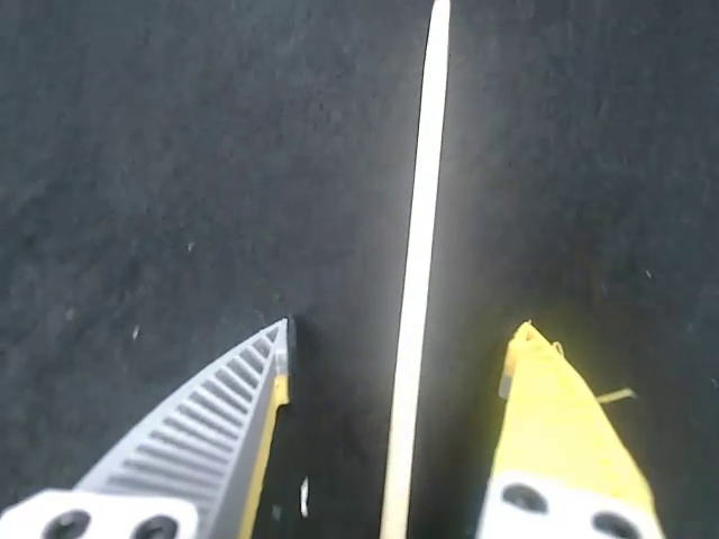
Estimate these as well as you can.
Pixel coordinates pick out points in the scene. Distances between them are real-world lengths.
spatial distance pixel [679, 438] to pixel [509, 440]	7.8 centimeters
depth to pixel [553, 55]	15.8 centimeters
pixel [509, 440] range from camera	8.9 centimeters
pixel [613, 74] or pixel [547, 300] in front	Pixel [547, 300]
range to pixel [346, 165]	15.3 centimeters
